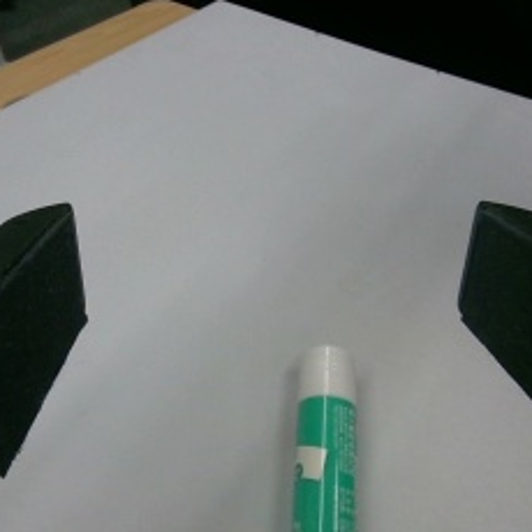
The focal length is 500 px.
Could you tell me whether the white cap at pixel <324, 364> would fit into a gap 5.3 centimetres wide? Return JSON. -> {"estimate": true}
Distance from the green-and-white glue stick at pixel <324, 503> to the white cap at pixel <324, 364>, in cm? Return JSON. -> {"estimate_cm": 5.8}
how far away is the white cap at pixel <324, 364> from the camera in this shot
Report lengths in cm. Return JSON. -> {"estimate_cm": 22.4}
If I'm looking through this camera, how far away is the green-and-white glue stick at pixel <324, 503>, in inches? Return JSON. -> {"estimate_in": 7.3}
